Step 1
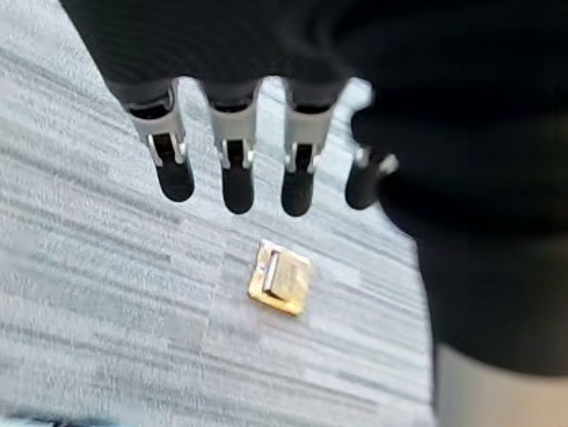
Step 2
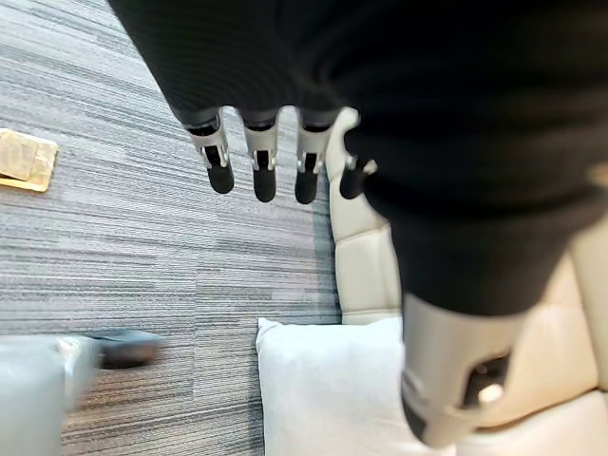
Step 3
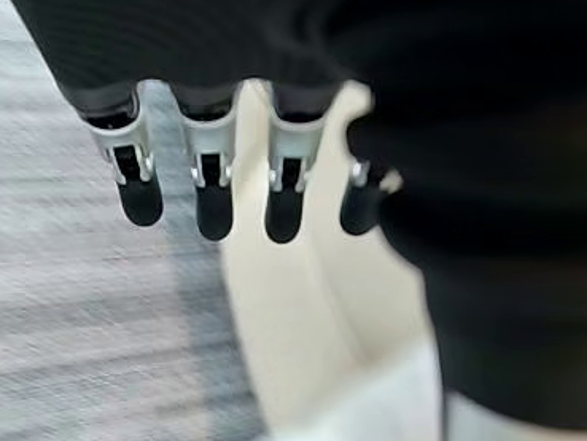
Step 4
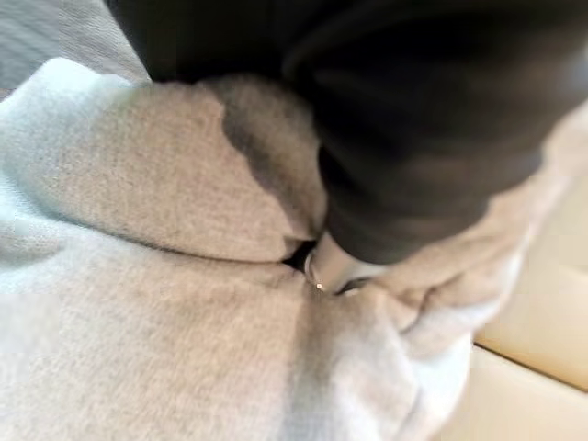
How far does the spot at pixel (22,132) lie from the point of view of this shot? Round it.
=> 3 in
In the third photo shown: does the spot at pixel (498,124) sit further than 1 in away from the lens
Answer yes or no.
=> yes
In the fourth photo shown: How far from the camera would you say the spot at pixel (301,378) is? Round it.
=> 3 in
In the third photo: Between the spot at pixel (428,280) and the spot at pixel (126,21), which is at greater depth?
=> the spot at pixel (126,21)
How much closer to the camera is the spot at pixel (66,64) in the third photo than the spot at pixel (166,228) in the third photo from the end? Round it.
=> 22 in
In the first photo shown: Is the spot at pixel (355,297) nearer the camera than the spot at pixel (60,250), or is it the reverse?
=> the spot at pixel (60,250)
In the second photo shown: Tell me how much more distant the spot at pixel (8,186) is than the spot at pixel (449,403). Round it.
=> 18 in
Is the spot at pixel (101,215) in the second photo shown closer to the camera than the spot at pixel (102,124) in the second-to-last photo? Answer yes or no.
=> no
